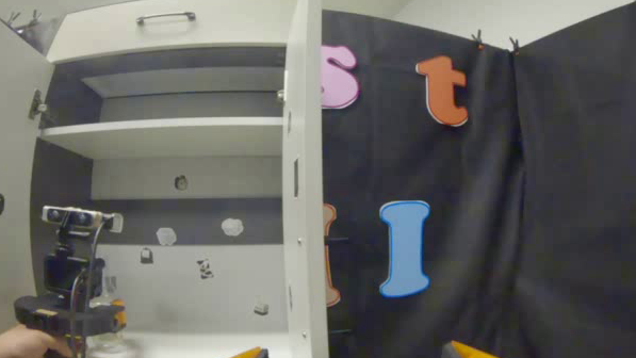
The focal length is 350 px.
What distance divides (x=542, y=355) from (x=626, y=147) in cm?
78.2

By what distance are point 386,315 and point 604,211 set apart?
73.8 centimetres

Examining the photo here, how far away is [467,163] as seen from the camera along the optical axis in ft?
3.35

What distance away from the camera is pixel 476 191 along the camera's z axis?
999 mm

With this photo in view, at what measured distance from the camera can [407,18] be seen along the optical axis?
2.21 metres

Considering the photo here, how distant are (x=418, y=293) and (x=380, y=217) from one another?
0.29 meters

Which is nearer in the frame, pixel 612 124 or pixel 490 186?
pixel 612 124

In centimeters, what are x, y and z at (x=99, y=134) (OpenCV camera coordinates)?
(-40.8, -10.2, 53.9)

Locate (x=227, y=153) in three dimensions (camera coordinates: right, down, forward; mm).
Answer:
(-215, -69, 788)

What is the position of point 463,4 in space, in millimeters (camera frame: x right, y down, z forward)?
(781, -1141, 1566)

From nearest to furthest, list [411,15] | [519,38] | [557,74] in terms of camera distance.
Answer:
1. [557,74]
2. [519,38]
3. [411,15]

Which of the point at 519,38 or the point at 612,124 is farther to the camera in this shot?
the point at 519,38

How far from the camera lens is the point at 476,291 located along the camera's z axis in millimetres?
951

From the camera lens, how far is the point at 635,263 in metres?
0.58

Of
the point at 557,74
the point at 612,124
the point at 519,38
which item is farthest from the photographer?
the point at 519,38

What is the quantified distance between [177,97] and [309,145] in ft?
2.15

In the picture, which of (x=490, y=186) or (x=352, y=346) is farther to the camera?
(x=490, y=186)

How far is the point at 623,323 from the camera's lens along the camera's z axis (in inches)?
21.85

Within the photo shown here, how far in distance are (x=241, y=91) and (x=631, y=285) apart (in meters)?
1.19

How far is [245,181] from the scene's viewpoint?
33.37 inches

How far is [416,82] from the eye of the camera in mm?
1023

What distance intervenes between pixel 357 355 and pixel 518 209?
29.78 inches

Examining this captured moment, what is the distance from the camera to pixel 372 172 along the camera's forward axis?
0.94m
